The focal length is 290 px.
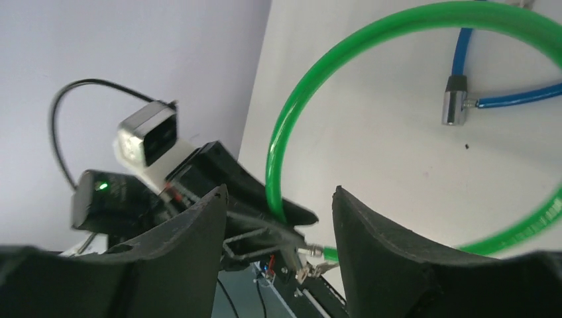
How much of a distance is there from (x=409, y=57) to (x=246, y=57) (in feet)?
1.660

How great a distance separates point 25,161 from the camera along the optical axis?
620 mm

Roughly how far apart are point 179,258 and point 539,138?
1.197ft

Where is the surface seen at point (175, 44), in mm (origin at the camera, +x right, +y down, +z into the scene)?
(-264, -281, 693)

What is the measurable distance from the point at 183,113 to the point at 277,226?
0.620 metres

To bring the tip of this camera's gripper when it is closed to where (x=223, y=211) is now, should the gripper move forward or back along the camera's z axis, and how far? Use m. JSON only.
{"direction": "back", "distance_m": 0.019}

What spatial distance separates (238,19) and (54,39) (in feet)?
1.337

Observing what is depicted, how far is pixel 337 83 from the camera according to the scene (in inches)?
20.67

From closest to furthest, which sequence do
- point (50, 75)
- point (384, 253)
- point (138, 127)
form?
point (384, 253)
point (138, 127)
point (50, 75)

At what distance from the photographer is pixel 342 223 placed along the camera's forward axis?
4.82 inches

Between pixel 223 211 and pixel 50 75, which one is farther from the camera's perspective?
pixel 50 75

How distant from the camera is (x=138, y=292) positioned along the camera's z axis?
0.055m

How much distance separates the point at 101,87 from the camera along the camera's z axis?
25.37 inches

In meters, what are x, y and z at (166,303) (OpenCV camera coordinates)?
(-0.028, 0.035, 0.068)

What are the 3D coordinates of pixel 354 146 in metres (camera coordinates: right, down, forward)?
(0.122, -0.021, 0.488)

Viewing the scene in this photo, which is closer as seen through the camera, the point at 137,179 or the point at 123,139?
the point at 123,139

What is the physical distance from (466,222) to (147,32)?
28.32 inches

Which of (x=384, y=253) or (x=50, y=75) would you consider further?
(x=50, y=75)

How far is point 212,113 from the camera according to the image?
81.5 centimetres

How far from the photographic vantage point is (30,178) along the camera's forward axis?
25.12 inches

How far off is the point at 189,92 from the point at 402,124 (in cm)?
55.8

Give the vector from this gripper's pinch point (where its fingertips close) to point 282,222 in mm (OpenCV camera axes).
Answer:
(1, 38, 98)

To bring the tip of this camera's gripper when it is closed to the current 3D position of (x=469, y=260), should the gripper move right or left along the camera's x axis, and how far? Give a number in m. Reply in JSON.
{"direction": "right", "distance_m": 0.042}

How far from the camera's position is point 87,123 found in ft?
2.155

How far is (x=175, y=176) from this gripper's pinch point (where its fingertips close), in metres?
0.126

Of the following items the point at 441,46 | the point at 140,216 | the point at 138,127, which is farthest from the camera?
the point at 441,46

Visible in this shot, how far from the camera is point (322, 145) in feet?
1.810
